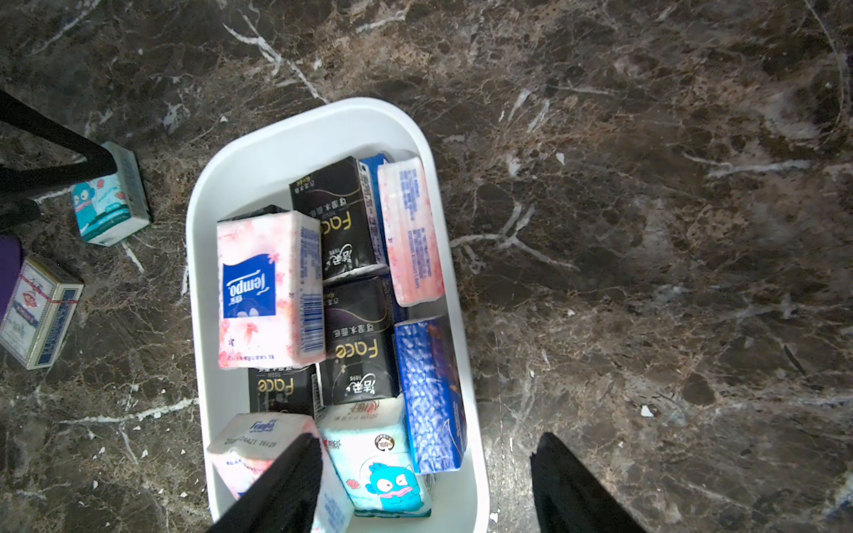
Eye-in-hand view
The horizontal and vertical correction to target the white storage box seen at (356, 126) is 4.1 centimetres left and 8.1 centimetres up.
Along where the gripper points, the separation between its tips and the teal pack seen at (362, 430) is 4.9 centimetres.
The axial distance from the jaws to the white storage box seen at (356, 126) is 13.4 centimetres.
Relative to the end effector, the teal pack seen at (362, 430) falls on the left.
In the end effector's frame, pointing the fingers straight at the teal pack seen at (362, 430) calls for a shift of 3.4 centimetres left and 5.7 centimetres down.
